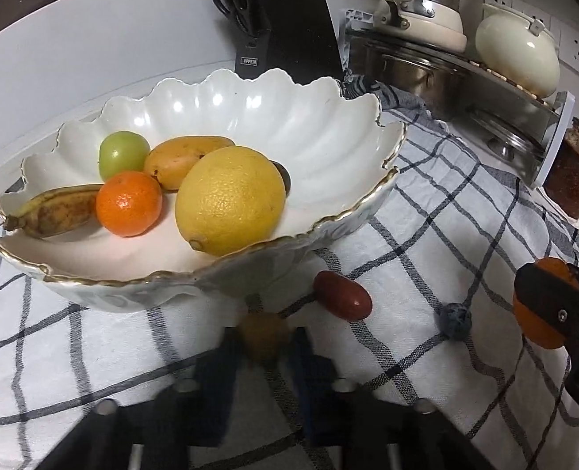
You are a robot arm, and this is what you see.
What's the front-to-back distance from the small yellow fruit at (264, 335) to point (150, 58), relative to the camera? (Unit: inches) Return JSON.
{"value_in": 7.8}
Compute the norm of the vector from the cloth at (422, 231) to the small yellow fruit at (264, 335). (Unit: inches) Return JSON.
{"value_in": 5.7}
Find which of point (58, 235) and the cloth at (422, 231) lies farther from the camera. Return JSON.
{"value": "cloth at (422, 231)"}
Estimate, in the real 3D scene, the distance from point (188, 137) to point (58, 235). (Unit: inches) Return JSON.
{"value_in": 4.7}
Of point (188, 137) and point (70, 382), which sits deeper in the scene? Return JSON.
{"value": "point (188, 137)"}
